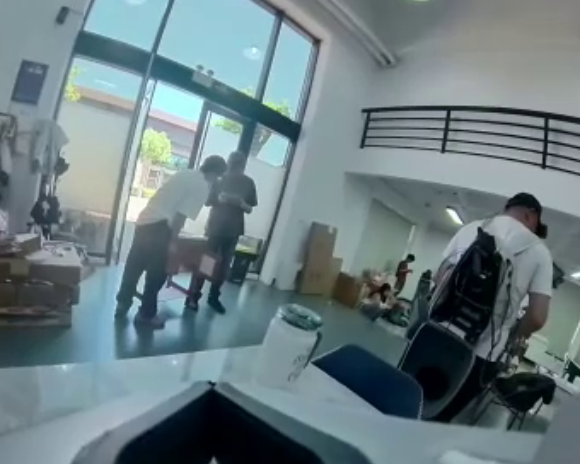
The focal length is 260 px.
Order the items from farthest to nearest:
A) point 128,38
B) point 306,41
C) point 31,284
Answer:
point 306,41 > point 128,38 > point 31,284

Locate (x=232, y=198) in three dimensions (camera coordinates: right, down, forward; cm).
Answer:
(-51.4, -31.4, 235.2)

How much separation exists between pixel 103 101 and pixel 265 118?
219.2 cm

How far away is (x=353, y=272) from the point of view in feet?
18.885

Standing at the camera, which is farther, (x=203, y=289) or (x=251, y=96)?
(x=251, y=96)

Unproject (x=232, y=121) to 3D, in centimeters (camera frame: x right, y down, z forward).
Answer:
(-71.9, -153.2, 340.0)

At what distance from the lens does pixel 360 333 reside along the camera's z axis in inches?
139.60

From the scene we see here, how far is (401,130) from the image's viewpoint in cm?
430.1

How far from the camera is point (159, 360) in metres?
0.500

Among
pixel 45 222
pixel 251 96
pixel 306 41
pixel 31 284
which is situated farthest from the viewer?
pixel 306 41

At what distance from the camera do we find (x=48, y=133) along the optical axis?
60.30 inches

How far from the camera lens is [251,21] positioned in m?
3.236

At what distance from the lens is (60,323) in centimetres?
121.1

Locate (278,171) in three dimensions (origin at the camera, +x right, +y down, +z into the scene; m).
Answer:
(-0.152, -0.954, 4.108)

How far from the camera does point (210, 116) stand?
3.169m

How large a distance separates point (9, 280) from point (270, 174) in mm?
3550

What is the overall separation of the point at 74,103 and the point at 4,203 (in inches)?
52.24

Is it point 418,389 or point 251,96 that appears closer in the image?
point 418,389

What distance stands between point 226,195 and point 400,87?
3.930 meters

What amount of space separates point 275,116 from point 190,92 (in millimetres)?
1333

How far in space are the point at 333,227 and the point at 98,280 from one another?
3.694 m

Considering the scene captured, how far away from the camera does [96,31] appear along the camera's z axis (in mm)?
1932

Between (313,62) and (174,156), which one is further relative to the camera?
(313,62)
